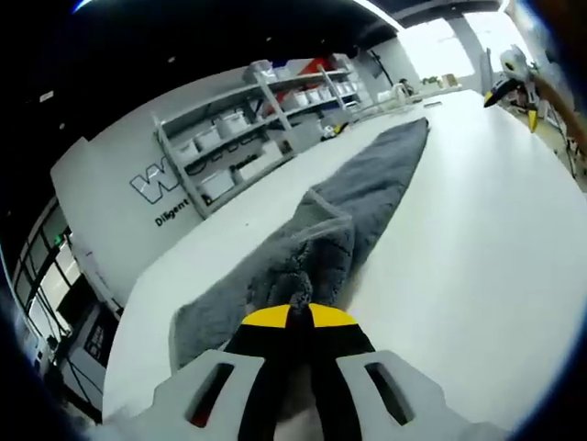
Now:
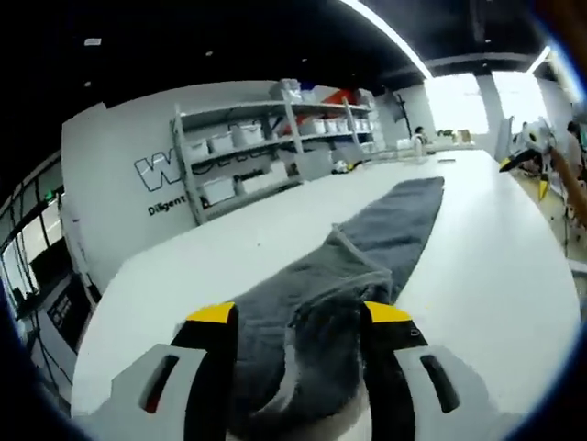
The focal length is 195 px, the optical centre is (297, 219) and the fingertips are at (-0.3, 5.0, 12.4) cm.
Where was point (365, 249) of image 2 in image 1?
[339, 203]
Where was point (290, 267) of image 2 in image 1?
[271, 237]
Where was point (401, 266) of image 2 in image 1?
[376, 213]
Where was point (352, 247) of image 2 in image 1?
[325, 203]
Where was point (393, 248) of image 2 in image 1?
[367, 196]
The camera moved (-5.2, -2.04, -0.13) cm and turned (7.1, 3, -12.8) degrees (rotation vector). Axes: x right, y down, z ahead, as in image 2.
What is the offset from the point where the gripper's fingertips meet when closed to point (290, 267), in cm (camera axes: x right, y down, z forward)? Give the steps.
Same point in image 1: (271, 237)
Lens distortion: small
With the camera's turn undone = (271, 237) rotated by (-7.1, -3, 12.8) degrees = (254, 254)
Shift in x = 254 - 290 = -36 px
Pixels from centre = 254 - 297 = -43 px
Depth = (focal length · move right - pixels from centre · move ahead) / shift = (195 · (-5.2) - (-43) · (-0.13)) / (-36) = (-1014 - 5.59) / (-36) = -1019.59 / (-36) = 28.3 cm
Right of the camera ≈ -1.1 cm
Down from the camera ≈ 7.1 cm
Offset = (right, down, depth) - fingertips = (-1.1, 7.1, 28.3) - (-0.3, 5.0, 12.4) = (-0.8, 2.1, 15.9) cm
If I closed now, would that point be between the fingertips? no
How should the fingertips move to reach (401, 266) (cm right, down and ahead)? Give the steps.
Same point in image 1: (376, 213)
Lens distortion: too large to triangulate
Depth ≈ 20.4 cm
Right of the camera ≈ 12.3 cm
Down from the camera ≈ 5.6 cm
Offset = (right, down, depth) - fingertips = (12.3, 5.6, 20.4) - (-0.3, 5.0, 12.4) = (12.6, 0.6, 8.0) cm
If I closed now, would that point be between the fingertips? no
